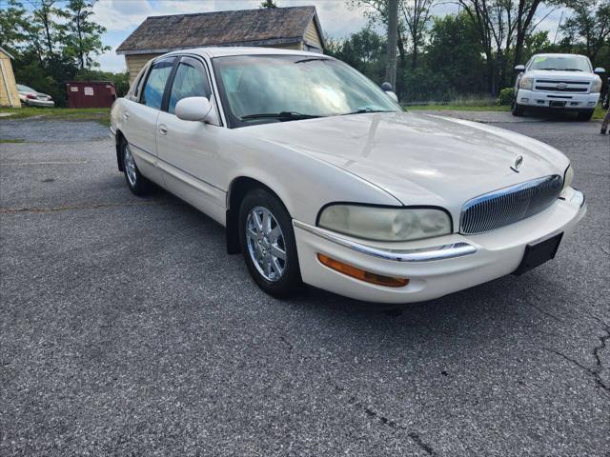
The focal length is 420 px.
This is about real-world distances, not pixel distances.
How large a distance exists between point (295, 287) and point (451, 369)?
3.16 ft

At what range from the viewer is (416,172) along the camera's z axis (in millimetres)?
2072

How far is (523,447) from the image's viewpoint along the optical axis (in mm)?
1601

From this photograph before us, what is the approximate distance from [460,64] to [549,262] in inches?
1483

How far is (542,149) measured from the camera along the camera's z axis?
274 centimetres

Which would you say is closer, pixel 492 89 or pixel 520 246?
pixel 520 246

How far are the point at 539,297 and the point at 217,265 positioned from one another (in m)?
2.22

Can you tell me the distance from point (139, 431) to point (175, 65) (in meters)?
3.10

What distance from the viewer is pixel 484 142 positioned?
260cm

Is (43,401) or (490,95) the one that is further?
(490,95)

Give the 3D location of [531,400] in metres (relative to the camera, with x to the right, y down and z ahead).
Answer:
(0.99, 0.75, 1.83)

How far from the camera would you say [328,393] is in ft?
6.16

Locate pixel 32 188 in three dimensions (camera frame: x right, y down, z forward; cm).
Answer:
(-357, -52, 545)

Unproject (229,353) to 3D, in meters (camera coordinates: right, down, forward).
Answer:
(-0.39, 0.65, 2.15)

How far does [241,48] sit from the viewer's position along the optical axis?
12.0ft

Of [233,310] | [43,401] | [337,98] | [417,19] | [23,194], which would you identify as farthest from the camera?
[417,19]

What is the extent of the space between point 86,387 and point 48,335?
23.2 inches

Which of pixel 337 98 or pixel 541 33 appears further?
pixel 541 33

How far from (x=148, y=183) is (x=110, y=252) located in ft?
5.22

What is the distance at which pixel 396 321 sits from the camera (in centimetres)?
240

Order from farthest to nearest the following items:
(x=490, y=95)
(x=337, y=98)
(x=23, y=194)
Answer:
(x=490, y=95) → (x=23, y=194) → (x=337, y=98)

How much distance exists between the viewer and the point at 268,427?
5.59 ft

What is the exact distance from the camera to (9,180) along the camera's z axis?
19.5ft
